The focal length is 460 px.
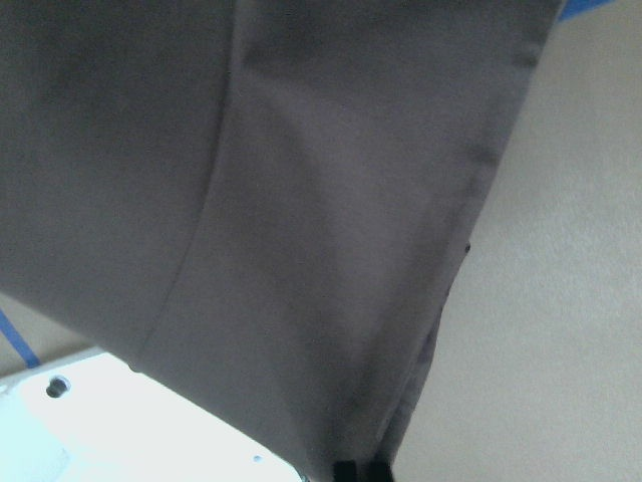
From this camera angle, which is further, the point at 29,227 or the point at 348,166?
the point at 29,227

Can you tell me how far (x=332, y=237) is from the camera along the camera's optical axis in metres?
0.205

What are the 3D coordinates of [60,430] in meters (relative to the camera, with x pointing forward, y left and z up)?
(0.321, 0.182, -0.133)

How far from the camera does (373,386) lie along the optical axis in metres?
0.177

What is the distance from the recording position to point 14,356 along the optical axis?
30.1 cm

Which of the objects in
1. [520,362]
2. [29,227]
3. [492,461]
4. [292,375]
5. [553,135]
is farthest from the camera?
[492,461]

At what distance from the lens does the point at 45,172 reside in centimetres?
22.6

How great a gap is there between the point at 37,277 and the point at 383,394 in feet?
0.609

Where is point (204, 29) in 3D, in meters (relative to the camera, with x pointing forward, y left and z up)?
(0.202, 0.051, 0.091)

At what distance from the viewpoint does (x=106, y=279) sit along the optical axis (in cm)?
23.3

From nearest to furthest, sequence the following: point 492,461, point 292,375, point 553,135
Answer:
point 292,375 < point 553,135 < point 492,461

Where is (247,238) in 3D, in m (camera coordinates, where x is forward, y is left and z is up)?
(0.215, 0.035, 0.000)

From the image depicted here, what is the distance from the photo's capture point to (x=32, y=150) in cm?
22.5

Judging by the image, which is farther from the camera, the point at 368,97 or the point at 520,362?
the point at 520,362

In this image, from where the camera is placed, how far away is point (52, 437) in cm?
32.5

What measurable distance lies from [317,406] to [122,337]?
0.118 metres

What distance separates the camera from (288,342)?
0.194m

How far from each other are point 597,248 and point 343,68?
15.0 centimetres

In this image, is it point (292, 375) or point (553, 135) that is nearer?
point (292, 375)

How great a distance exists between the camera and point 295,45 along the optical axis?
0.654 feet

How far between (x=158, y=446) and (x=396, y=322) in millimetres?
217

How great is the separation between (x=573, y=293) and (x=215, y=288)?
17.9cm

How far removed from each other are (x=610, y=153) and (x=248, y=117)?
16.4cm
